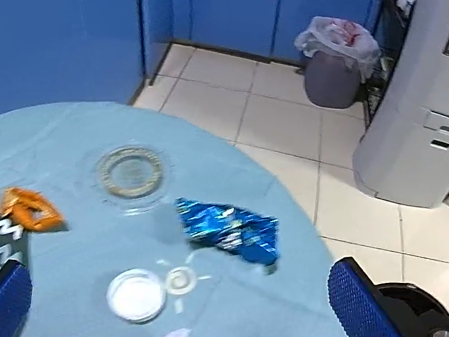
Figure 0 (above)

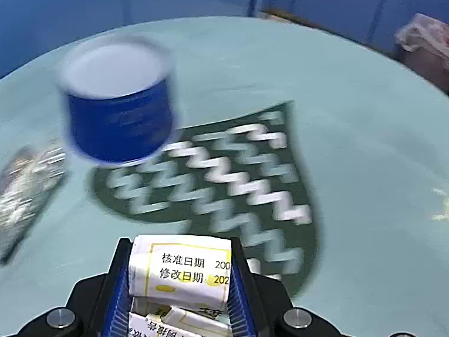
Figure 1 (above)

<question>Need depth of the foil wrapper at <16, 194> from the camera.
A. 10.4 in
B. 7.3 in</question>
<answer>B.</answer>
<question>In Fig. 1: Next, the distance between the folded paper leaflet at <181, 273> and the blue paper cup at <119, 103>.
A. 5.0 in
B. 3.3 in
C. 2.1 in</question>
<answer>A.</answer>
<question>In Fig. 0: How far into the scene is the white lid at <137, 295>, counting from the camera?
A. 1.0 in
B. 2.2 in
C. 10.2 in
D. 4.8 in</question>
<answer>C.</answer>
